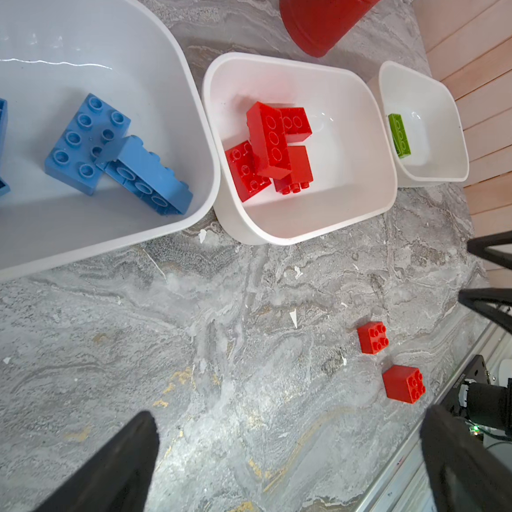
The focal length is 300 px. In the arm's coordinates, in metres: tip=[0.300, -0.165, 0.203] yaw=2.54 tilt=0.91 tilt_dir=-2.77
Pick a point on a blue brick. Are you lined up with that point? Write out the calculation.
Blue brick: at (97, 124)
Where the gripper would land if it went straight down: (154, 368)
Gap right in the image ≈ -0.063 m
Gap up in the image ≈ 0.169 m
Image right, in the arm's axes = (cos(yaw), sin(yaw)) = (cos(2.54), sin(2.54)) = (-0.824, 0.566)
Image up, in the arm's axes = (-sin(yaw), cos(yaw)) = (-0.566, -0.824)
Move = gap right × image right + gap up × image up = -0.063 × (-0.824, 0.566) + 0.169 × (-0.566, -0.824) = (-0.044, -0.175) m
Target = tip + move = (0.300, -0.165) + (-0.044, -0.175) = (0.256, -0.340) m
Distance to move = √((-0.044)² + (-0.175)²) = 0.180 m
Lined up (within 0.02 m)? 0.180 ≥ 0.02, so no
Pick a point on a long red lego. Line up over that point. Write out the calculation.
Long red lego: at (248, 181)
Where the gripper would land if it went straight down: (154, 368)
Gap right in the image ≈ 0.065 m
Gap up in the image ≈ 0.161 m
Image right, in the arm's axes = (cos(yaw), sin(yaw)) = (cos(2.54), sin(2.54)) = (-0.824, 0.566)
Image up, in the arm's axes = (-sin(yaw), cos(yaw)) = (-0.566, -0.824)
Move = gap right × image right + gap up × image up = 0.065 × (-0.824, 0.566) + 0.161 × (-0.566, -0.824) = (-0.145, -0.096) m
Target = tip + move = (0.300, -0.165) + (-0.145, -0.096) = (0.155, -0.261) m
Distance to move = √((-0.145)² + (-0.096)²) = 0.174 m
Lined up before moving (within 0.02 m)? 0.174 ≥ 0.02, so no
